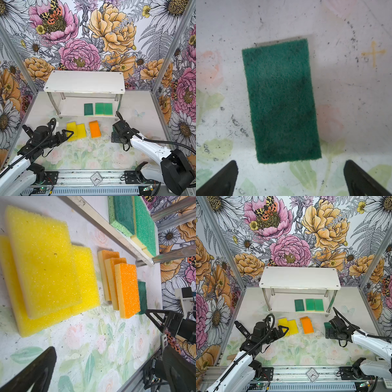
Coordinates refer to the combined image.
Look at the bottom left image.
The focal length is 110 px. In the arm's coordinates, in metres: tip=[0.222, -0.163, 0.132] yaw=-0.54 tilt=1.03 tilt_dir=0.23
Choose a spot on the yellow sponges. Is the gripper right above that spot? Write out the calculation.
Yellow sponges: pixel (45, 267)
Going straight down, the gripper lands at: (47, 335)
Offset right in the image ≈ -0.028 m
Offset up in the image ≈ 0.084 m
Image right, in the arm's axes = (cos(yaw), sin(yaw)) = (cos(-0.54), sin(-0.54)) = (0.858, -0.514)
Image up, in the arm's axes = (-sin(yaw), cos(yaw)) = (0.514, 0.858)
Move = offset right * image right + offset up * image up = -0.028 * (0.858, -0.514) + 0.084 * (0.514, 0.858) = (0.019, 0.086) m
New position = tip + move = (0.222, -0.163) + (0.019, 0.086) = (0.241, -0.077) m
Distance to move = sqrt(0.019^2 + 0.086^2) = 0.088 m
Lined up (within 0.02 m)? 0.088 >= 0.02, so no
